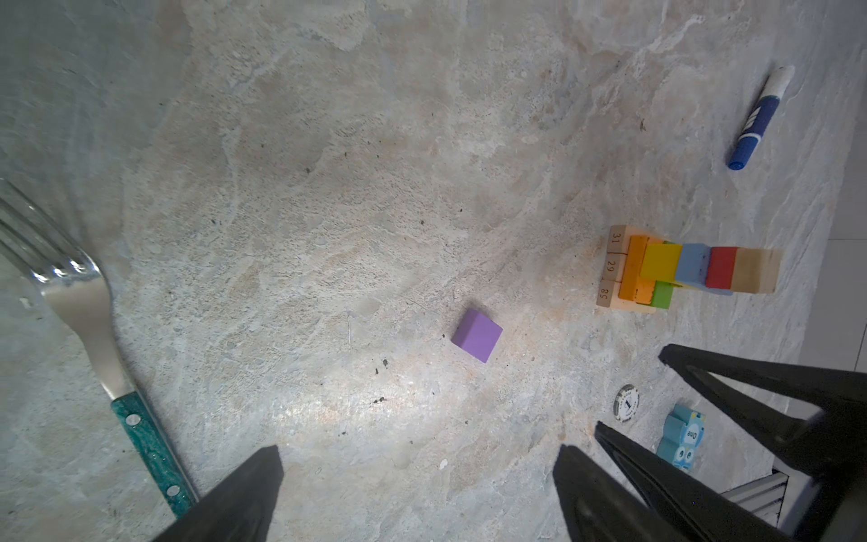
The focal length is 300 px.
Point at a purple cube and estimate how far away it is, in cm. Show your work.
Position in the image: (477, 335)
Endpoints: (460, 323), (494, 346)
Apparent span = √((494 − 460)² + (346 − 323)²) = 41 px
Physical span ≈ 3.2 cm
Distance from the camera = focal length × physical span / apparent span = 300 × 3.2 / 41 = 23.4 cm
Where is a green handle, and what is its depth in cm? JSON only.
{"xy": [131, 409], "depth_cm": 15.8}
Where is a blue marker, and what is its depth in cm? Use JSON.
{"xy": [778, 81], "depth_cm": 35.6}
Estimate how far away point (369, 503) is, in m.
0.234
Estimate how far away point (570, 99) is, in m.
0.257
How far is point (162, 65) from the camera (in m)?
0.154
